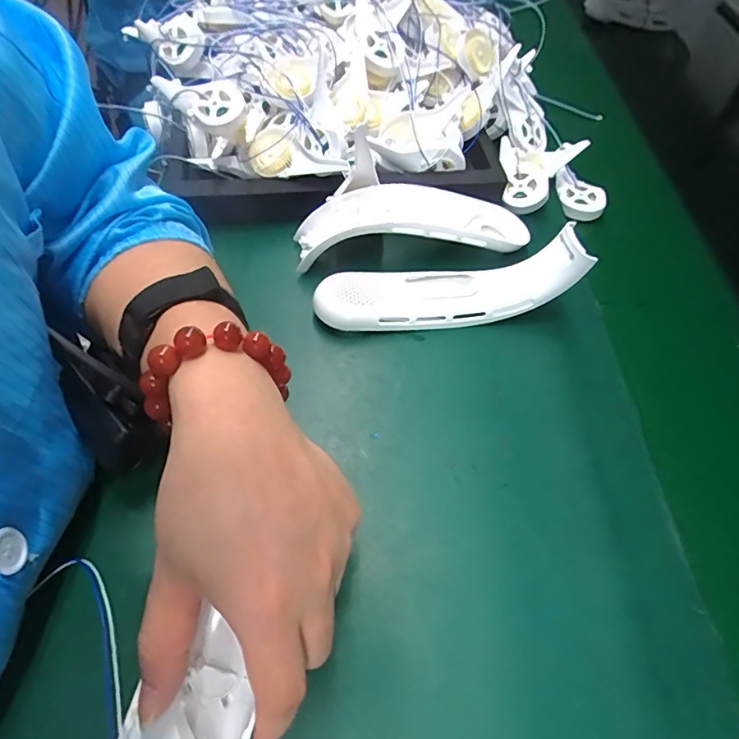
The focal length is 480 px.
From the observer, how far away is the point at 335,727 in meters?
0.232

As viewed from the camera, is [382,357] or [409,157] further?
[409,157]

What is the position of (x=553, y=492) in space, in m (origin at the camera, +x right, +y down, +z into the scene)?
(0.115, 0.076, 0.299)

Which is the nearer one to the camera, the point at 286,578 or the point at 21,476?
the point at 286,578

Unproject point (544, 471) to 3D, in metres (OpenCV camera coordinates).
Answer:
(0.111, 0.065, 0.306)

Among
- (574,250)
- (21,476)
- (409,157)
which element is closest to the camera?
(21,476)

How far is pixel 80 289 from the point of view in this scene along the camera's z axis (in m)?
0.278

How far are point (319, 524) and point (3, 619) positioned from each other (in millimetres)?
141

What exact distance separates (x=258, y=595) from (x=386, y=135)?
1.274ft

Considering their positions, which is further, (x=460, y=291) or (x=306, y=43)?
(x=306, y=43)

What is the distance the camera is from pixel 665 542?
276 mm

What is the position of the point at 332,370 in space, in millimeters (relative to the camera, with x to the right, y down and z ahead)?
(-27, 1, 349)

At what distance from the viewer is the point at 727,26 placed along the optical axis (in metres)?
0.814

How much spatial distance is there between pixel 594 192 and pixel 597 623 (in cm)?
38.4

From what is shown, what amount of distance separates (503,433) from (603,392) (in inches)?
2.96

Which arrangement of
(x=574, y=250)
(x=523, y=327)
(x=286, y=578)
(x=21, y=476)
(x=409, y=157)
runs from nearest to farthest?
(x=286, y=578) < (x=21, y=476) < (x=574, y=250) < (x=523, y=327) < (x=409, y=157)

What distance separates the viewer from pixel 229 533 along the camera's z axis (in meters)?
0.189

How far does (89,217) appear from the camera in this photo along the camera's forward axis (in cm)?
27.5

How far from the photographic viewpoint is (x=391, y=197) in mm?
403

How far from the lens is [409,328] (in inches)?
14.43

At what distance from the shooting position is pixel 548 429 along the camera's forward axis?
324 millimetres

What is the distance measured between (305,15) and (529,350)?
0.422m

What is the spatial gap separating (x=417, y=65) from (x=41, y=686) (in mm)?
547
